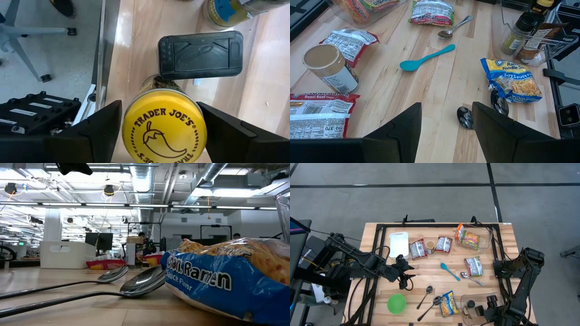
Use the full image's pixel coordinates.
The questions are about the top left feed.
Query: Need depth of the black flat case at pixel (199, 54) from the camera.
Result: 100 mm.
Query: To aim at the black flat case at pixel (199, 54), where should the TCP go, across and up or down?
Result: Right 26 mm / up 38 mm.
